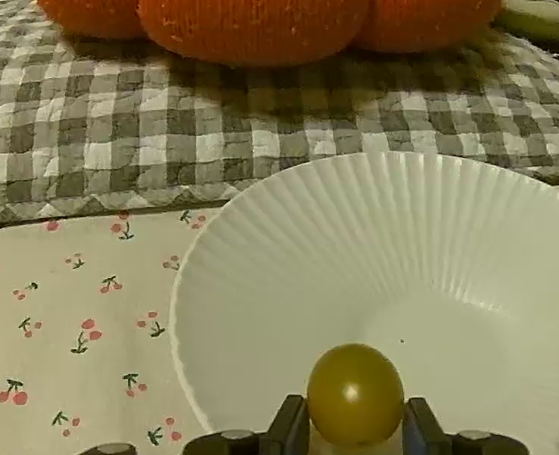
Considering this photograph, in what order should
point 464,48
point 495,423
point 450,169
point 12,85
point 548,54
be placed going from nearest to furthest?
1. point 495,423
2. point 450,169
3. point 12,85
4. point 464,48
5. point 548,54

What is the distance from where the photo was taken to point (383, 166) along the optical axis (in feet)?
0.921

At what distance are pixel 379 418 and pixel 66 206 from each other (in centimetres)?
21.5

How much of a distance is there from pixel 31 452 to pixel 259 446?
0.415ft

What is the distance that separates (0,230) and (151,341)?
0.414 ft

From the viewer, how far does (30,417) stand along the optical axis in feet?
0.659

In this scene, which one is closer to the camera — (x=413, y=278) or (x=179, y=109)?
(x=413, y=278)

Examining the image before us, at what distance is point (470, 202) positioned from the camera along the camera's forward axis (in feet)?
0.888

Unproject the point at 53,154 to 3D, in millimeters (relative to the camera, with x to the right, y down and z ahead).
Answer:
(-126, -42, 295)

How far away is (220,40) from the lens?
289 millimetres

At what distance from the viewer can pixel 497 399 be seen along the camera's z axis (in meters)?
0.206

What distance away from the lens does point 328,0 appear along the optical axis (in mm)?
285

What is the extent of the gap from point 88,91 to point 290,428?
0.253 metres

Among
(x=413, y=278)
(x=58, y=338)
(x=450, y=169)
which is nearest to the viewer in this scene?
(x=58, y=338)

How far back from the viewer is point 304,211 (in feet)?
0.847

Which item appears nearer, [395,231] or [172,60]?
[395,231]

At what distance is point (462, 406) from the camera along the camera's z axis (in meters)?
0.204

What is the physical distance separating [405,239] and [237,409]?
5.12 inches

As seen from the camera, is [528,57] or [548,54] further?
[548,54]

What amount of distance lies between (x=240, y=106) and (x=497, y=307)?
0.587 feet

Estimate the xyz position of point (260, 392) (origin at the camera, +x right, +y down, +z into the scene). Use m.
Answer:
(-0.007, 0.055, 0.183)

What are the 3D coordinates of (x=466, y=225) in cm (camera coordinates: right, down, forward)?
(9.1, -0.2, 26.6)

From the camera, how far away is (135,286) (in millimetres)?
258
